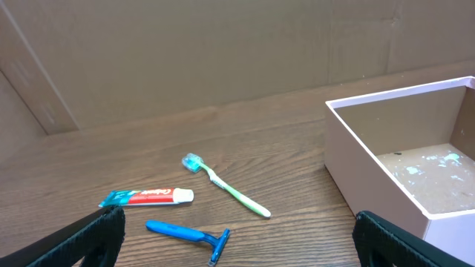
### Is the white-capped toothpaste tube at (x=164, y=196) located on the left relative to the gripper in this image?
yes

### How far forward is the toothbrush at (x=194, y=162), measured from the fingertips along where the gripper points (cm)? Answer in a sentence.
Measured along the approach axis, the fingertips are short of the toothbrush at (x=194, y=162) by 27.1 cm.

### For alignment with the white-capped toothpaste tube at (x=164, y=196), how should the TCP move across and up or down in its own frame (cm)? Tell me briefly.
You'd move 10.4 cm left and 15.5 cm down.

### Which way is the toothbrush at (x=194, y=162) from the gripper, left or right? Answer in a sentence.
To bring the tool in line with the toothbrush at (x=194, y=162), nudge it left.

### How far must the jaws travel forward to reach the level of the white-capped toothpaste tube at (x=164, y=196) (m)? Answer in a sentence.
The approach-axis offset between the TCP and the white-capped toothpaste tube at (x=164, y=196) is 0.194 m.

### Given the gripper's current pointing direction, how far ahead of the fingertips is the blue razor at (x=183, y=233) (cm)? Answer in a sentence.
Only counting the approach direction, the blue razor at (x=183, y=233) is forward of the fingertip plane by 13.0 cm.

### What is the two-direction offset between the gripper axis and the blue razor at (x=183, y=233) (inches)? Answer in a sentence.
It's 2.5 in left and 6.1 in down in the gripper's frame.

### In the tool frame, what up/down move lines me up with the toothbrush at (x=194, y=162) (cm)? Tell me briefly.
It's 14.9 cm down.

